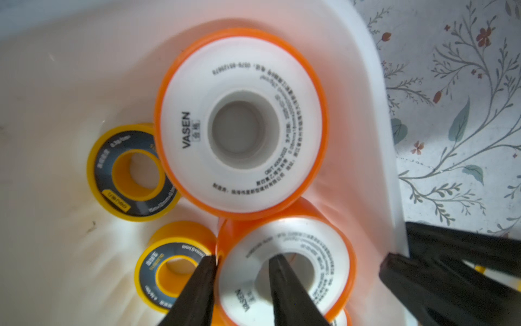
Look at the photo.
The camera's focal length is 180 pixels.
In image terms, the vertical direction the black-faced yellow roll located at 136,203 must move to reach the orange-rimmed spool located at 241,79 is up.
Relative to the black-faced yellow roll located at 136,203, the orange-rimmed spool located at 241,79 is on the right in the image.
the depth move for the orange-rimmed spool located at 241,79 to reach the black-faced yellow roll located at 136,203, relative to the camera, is farther
